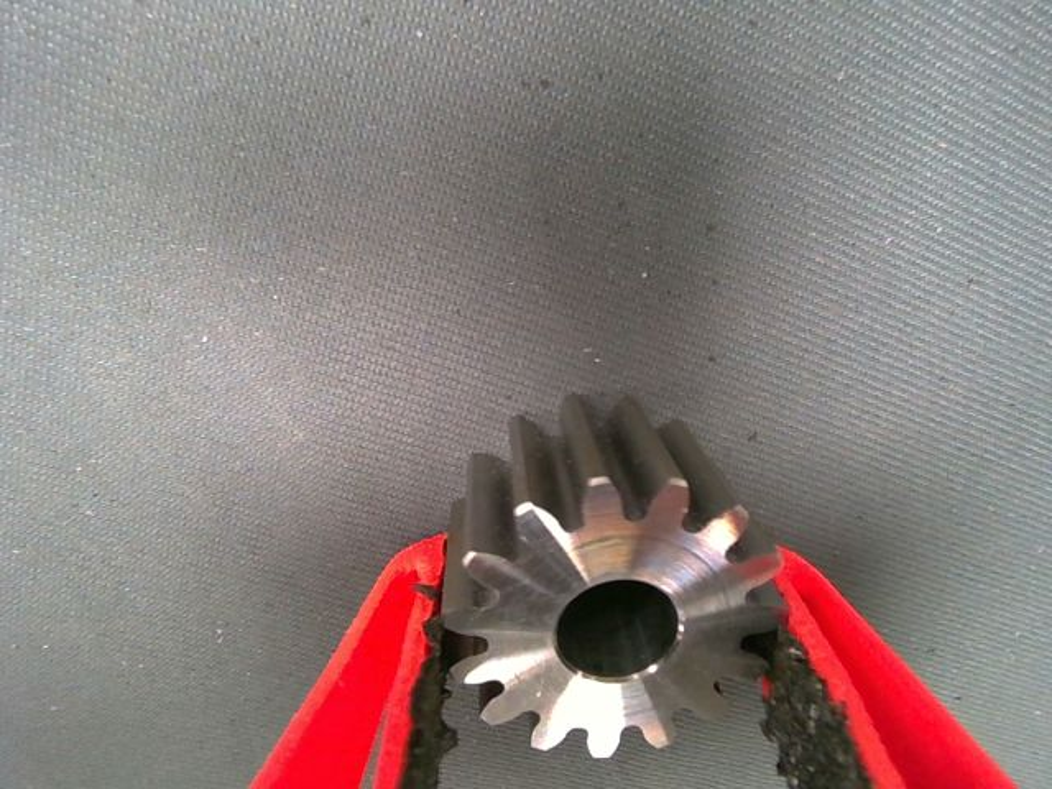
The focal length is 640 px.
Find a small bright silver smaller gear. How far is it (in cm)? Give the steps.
Position in the image: (609, 571)
Opposite edges: (464, 682), (724, 484)
Size in pixels = sqrt((724 - 464)**2 + (682 - 484)**2) = 327 px
Real size ~ 3.9 cm
Distance = focal length * real size / size in pixels = 640 * 3.9 / 327 = 7.6 cm
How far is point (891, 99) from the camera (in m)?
0.082
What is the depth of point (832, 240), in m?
0.088
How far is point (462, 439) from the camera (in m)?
0.093
